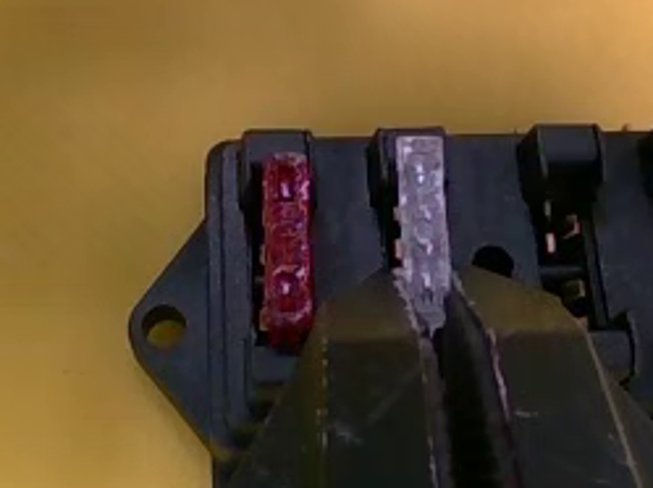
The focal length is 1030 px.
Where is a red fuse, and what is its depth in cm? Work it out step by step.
Pixel: (287, 184)
Opposite edges: (287, 156), (287, 350)
Size in pixels = 350 − 156 = 194 px
Physical size ≈ 2.1 cm
Depth = focal length × physical size ÷ size in pixels = 1030 × 2.1 ÷ 194 = 11.1 cm
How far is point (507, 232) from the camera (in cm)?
11.9
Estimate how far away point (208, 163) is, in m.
0.134
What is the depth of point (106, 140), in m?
0.140
